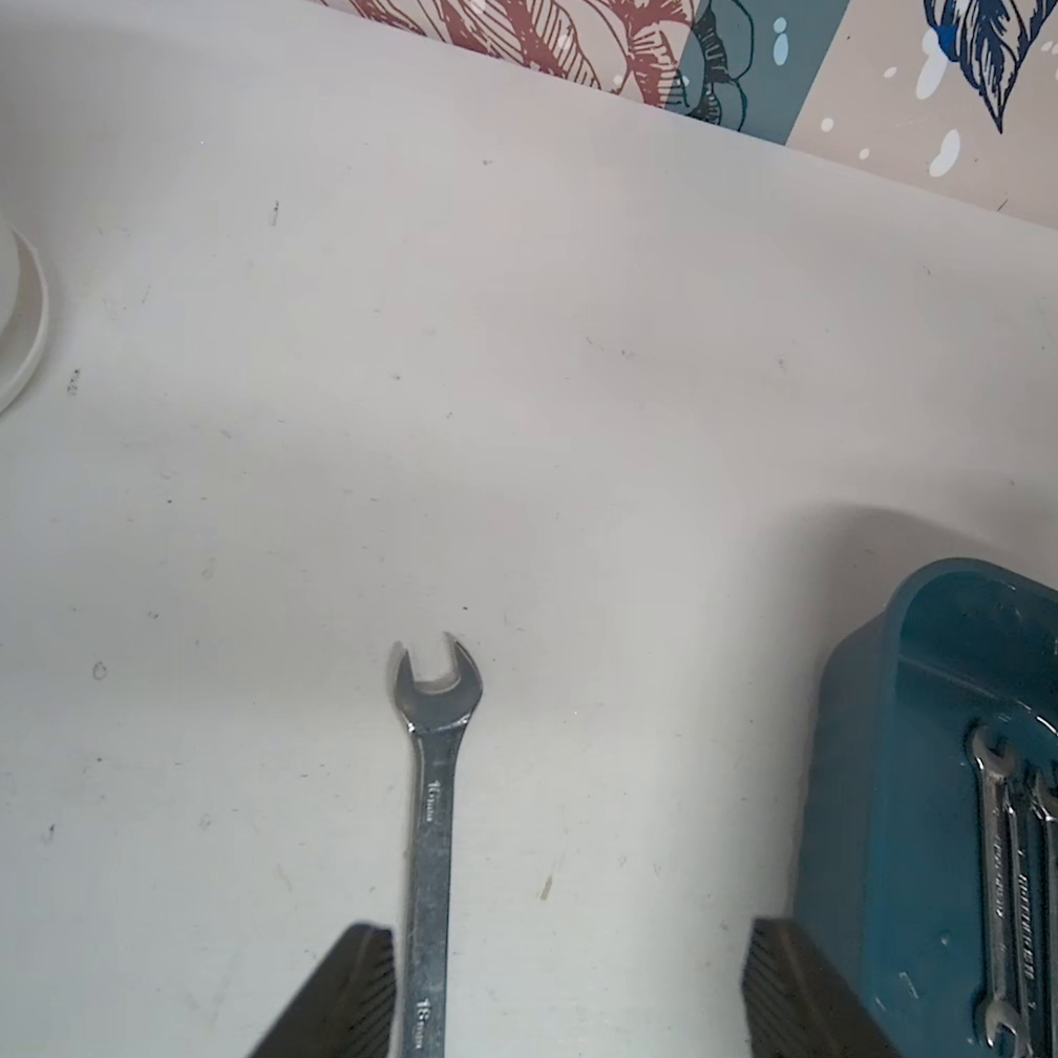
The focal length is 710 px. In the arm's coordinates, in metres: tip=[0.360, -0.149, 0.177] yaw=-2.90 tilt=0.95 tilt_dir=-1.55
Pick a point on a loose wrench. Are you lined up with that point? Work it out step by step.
Loose wrench: at (424, 858)
Where the gripper would land if lowered straight down: (435, 927)
Error right in the image ≈ -0.005 m
Error up in the image ≈ 0.020 m
Image right, in the arm's axes = (cos(yaw), sin(yaw)) = (cos(-2.90), sin(-2.90)) = (-0.971, -0.239)
Image up, in the arm's axes = (-sin(yaw), cos(yaw)) = (0.239, -0.971)
Move = error right × image right + error up × image up = -0.005 × (-0.971, -0.239) + 0.020 × (0.239, -0.971) = (0.010, -0.018) m
Goal = tip + move = (0.360, -0.149) + (0.010, -0.018) = (0.370, -0.167) m
Distance to move = √(0.010² + (-0.018)²) = 0.021 m
Lined up (within 0.02 m)? 0.021 ≥ 0.02, so no
